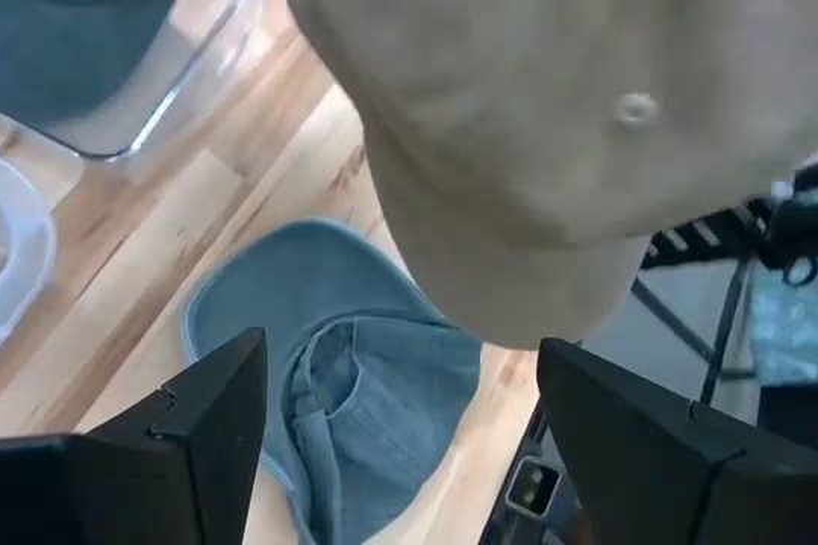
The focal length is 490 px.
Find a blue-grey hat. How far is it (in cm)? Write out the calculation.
Pixel: (353, 379)
Edge pixels: (266, 236), (418, 489)
Apparent size = sqrt((418 - 266)^2 + (489 - 236)^2) = 295 px
Real size ≈ 22.1 cm
Distance from the camera = focal length * real size / apparent size = 490 * 22.1 / 295 = 36.7 cm
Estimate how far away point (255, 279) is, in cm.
34.1
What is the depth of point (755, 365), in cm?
205.3
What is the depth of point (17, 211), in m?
0.169
